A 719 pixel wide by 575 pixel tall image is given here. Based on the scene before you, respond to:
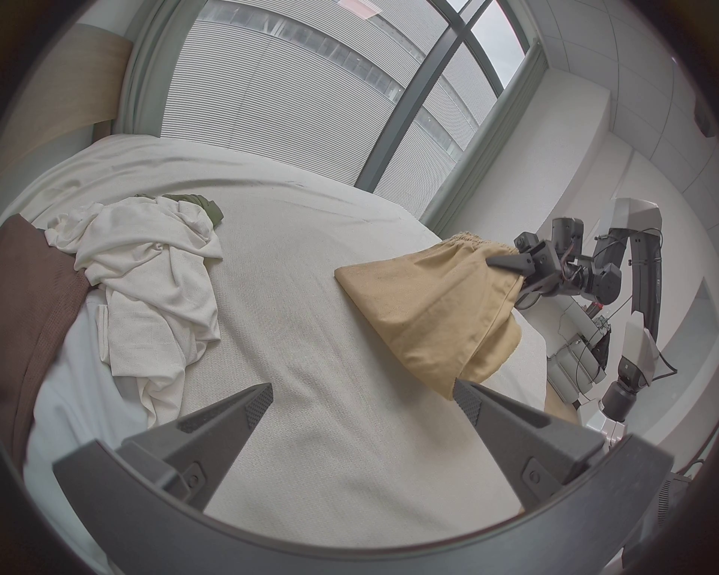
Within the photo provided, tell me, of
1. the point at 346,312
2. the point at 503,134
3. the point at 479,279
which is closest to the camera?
the point at 479,279

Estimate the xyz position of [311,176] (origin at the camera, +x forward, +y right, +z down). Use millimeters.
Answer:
(906, -246, -579)

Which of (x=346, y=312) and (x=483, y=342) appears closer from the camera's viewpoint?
(x=483, y=342)

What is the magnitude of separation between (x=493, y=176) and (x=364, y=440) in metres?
2.287

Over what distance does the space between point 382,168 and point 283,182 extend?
0.948 meters

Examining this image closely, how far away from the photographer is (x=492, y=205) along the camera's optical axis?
157.8cm

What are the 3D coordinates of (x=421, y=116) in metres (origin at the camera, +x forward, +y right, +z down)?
(1.064, 0.447, -1.223)

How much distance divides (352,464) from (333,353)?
0.117 m

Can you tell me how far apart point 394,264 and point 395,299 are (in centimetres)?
8.9

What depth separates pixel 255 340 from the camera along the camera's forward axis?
0.589ft

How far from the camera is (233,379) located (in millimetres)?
141

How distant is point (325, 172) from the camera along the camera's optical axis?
1.190 meters

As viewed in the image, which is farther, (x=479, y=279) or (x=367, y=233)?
(x=367, y=233)

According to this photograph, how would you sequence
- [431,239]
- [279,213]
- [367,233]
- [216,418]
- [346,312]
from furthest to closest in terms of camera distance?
[431,239] > [367,233] > [279,213] > [346,312] > [216,418]

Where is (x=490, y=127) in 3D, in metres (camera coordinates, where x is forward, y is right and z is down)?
(1.195, 1.168, -1.420)

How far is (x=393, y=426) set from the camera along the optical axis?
176 millimetres

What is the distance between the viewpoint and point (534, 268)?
20.7 cm

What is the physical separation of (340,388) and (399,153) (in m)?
1.545

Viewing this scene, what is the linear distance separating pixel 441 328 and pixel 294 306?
0.176 meters

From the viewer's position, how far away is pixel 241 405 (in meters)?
0.065

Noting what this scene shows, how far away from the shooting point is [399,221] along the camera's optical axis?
3.115ft

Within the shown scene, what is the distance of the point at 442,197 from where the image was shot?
1.586m
